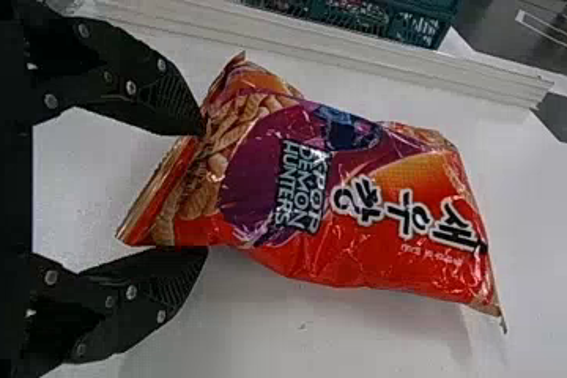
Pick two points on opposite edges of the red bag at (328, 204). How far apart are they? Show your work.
Physical size ≈ 10.6 cm
Edge pixels: (311, 281), (349, 112)
Apparent size = √((349 - 311)² + (281 - 112)²) = 173 px
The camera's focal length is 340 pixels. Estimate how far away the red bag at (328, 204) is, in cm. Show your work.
Distance = focal length × physical size / apparent size = 340 × 10.6 / 173 = 20.8 cm
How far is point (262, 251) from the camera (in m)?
0.178
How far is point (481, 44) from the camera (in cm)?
350.9
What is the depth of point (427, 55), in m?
0.445
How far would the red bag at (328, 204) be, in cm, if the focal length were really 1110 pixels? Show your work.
Distance = focal length × physical size / apparent size = 1110 × 10.6 / 173 = 68.0 cm
